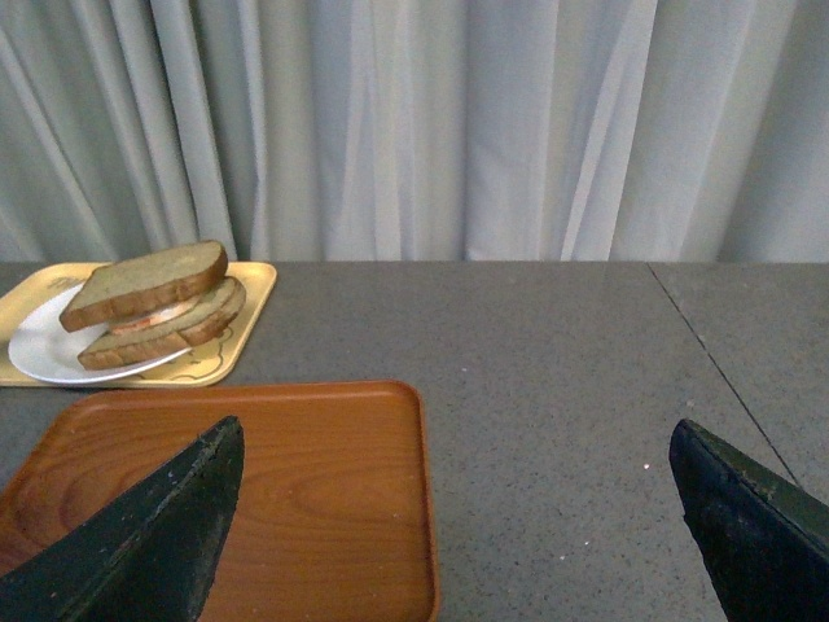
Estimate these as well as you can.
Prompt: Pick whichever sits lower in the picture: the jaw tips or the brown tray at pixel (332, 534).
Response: The brown tray at pixel (332, 534).

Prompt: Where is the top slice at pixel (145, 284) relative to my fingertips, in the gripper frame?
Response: 25.3 centimeters to the left, 13.7 centimeters down, 34.0 centimeters forward.

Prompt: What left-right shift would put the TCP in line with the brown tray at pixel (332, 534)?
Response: 6.4 centimeters to the left.

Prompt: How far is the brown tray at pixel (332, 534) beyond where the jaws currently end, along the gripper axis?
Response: 15.2 centimeters.

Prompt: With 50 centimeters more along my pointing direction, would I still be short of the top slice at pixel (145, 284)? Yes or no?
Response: No.

